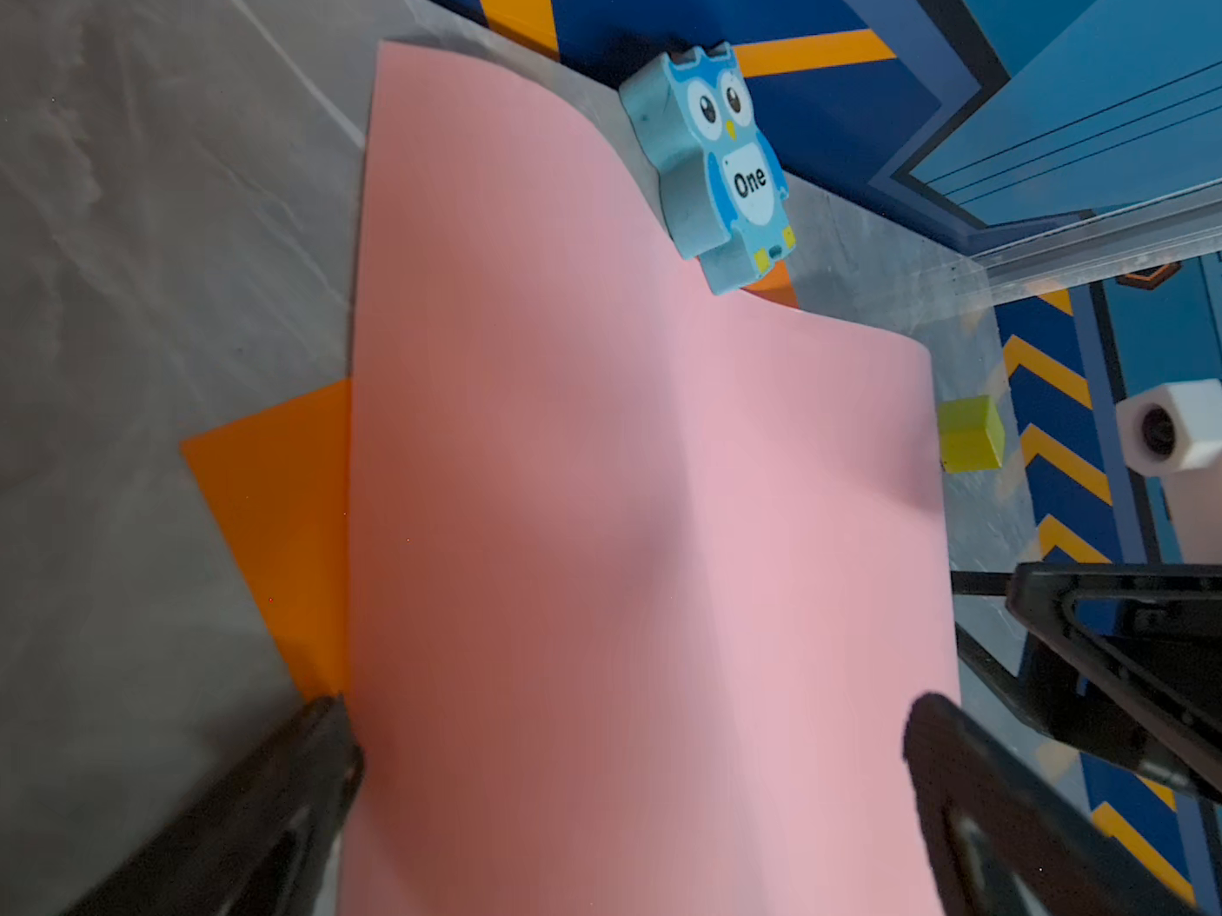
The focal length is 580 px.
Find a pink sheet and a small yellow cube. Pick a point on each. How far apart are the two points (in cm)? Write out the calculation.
Pink sheet: at (728, 567), depth ≈ 17.5 cm
Small yellow cube: at (972, 429), depth ≈ 32.9 cm
Difference across the image ≈ 16.6 cm
Depth difference = 32.9 - 17.5 = 15.4 cm
Straight-line distance = √(difference across the image² + depth difference²) = √(16.6² + 15.4²) = 22.6 cm
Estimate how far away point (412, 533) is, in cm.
11.2
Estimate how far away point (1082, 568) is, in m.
0.180
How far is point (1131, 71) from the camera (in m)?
0.271
